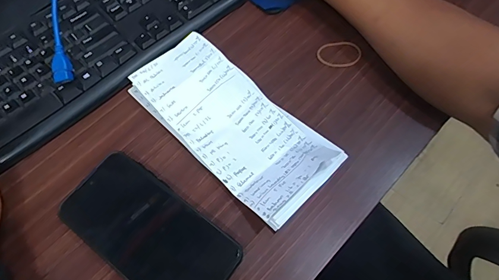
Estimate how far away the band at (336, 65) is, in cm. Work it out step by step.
Endpoints: (316, 57), (361, 51)
Physical size ≈ 5.0 cm
Apparent size = √((361 - 316)² + (57 - 51)²) = 45 px
Focal length ≈ 370 px
Depth = focal length × physical size / apparent size = 370 × 5.0 / 45 = 41.1 cm
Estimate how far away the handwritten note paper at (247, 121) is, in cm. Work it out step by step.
Endpoints: (155, 58), (311, 195)
Physical size ≈ 20.2 cm
Apparent size = √((311 - 155)² + (195 - 58)²) = 208 px
Depth = focal length × physical size / apparent size = 370 × 20.2 / 208 = 35.9 cm
